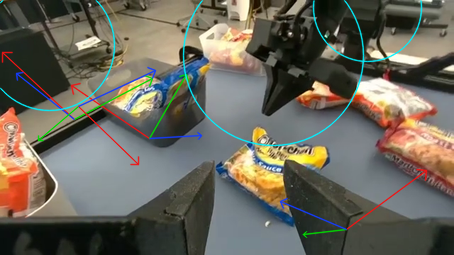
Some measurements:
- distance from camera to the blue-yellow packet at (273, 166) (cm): 29.7
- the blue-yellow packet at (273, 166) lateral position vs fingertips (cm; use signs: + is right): +4.7
